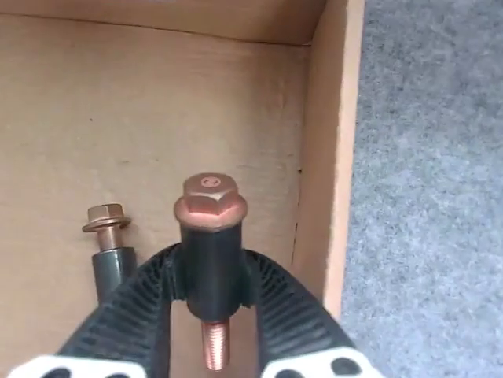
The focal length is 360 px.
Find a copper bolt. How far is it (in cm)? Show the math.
Pixel: (107, 218)
Edges: (99, 246), (113, 203)
Size in pixels = √((113 - 99)² + (246 - 203)²) = 45 px
Physical size ≈ 2.1 cm
Depth = focal length · physical size / size in pixels = 360 · 2.1 / 45 = 16.8 cm
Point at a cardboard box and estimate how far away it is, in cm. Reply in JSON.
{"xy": [115, 109], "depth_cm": 18.3}
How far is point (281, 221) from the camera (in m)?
0.169
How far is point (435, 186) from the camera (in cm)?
17.1
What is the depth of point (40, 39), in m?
0.191
